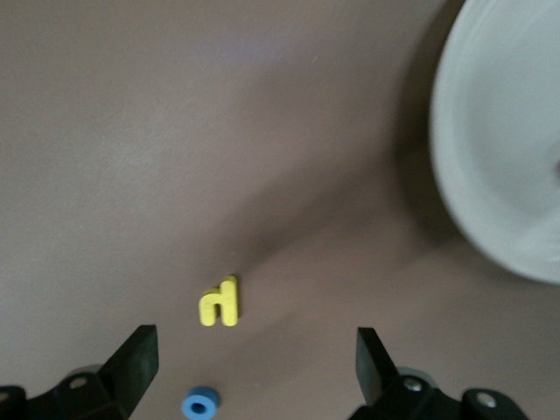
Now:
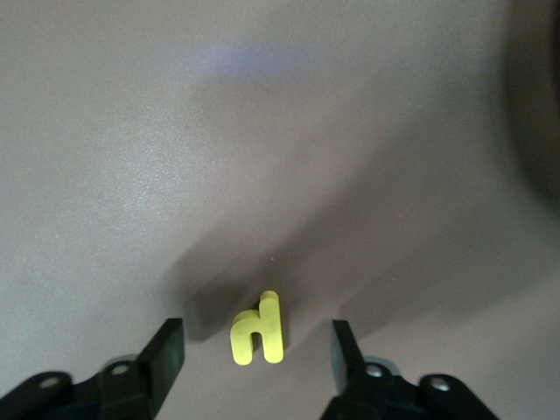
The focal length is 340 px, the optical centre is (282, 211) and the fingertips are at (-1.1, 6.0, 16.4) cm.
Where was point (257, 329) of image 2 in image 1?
[219, 302]
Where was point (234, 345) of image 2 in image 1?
[202, 311]
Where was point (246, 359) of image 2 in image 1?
[209, 322]
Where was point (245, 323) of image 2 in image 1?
[210, 297]
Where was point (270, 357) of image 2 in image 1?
[227, 322]
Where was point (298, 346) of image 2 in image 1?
[249, 315]
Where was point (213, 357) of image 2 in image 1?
[186, 319]
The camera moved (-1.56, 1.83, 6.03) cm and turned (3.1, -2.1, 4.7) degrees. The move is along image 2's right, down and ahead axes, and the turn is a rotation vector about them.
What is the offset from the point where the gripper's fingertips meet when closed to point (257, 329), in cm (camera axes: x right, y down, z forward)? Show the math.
Match in image 1: (219, 302)
Lens distortion: small
Corrected for the turn = (219, 302) rotated by (-3.1, 2.1, -4.7) degrees = (239, 326)
Disparity in x = 239 - 257 = -18 px
Pixels from centre = 239 - 282 = -43 px
Depth = (focal length * move right - pixels from centre * move ahead) / disparity = (340 * (-1.56) - (-43) * 6.03) / (-18) = (-530.4 - (-259.29)) / (-18) = -271.11 / (-18) = 15.1 cm
Right of the camera = (x - centre x) * depth / focal length = (257 - 282) * 15.1 / 340 = -1.1 cm
Down from the camera = (y - centre y) * depth / focal length = (329 - 211) * 15.1 / 340 = 5.2 cm
Offset = (right, down, depth) - fingertips = (-1.1, 5.2, 15.1) - (-1.1, 6.0, 16.4) = (0.0, -0.8, -1.3) cm
Between the fingers? yes
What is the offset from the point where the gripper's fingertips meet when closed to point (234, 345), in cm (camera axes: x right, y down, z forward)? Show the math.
Match in image 1: (202, 311)
Lens distortion: small
Corrected for the turn = (202, 311) rotated by (-3.1, 2.1, -4.7) degrees = (223, 336)
Disparity in x = 223 - 234 = -11 px
Pixels from centre = 223 - 282 = -59 px
Depth = (focal length * move right - pixels from centre * move ahead) / disparity = (340 * (-1.56) - (-59) * 6.03) / (-11) = (-530.4 - (-355.77)) / (-11) = -174.63 / (-11) = 15.9 cm
Right of the camera = (x - centre x) * depth / focal length = (234 - 282) * 15.9 / 340 = -2.2 cm
Down from the camera = (y - centre y) * depth / focal length = (345 - 211) * 15.9 / 340 = 6.3 cm
Offset = (right, down, depth) - fingertips = (-2.2, 6.3, 15.9) - (-1.1, 6.0, 16.4) = (-1.1, 0.3, -0.5) cm
Between the fingers? yes
